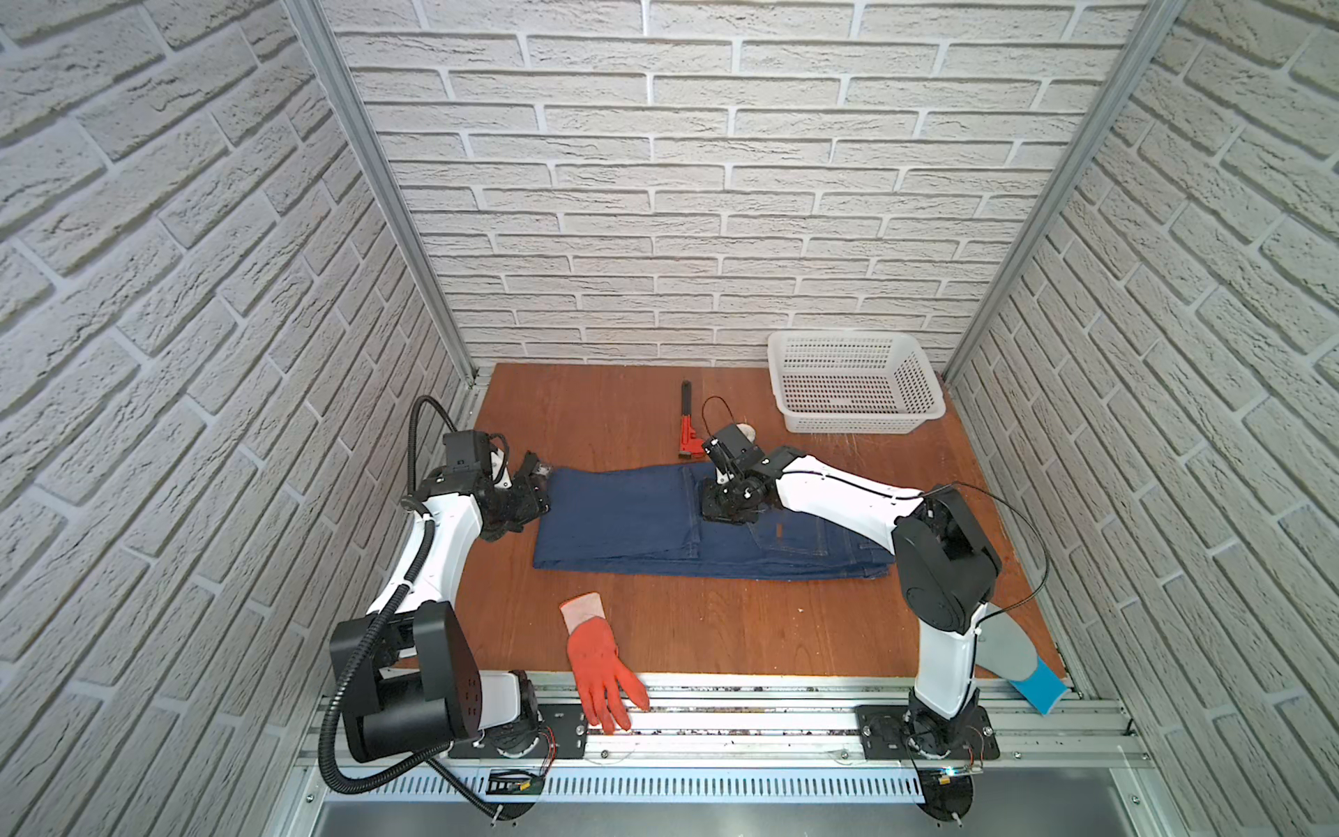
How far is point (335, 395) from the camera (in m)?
0.790
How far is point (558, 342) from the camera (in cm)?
121.5
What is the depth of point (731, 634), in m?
0.852
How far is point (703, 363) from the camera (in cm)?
126.7
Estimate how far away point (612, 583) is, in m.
0.904
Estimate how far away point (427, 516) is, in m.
0.531
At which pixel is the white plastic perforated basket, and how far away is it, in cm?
(878, 381), 124.1 cm
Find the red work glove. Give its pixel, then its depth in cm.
(604, 681), 78.3 cm
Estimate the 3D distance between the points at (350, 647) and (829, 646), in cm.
69.3
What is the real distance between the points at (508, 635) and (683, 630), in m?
0.293
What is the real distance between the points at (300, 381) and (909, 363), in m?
1.170
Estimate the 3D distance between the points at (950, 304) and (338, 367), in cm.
120.7
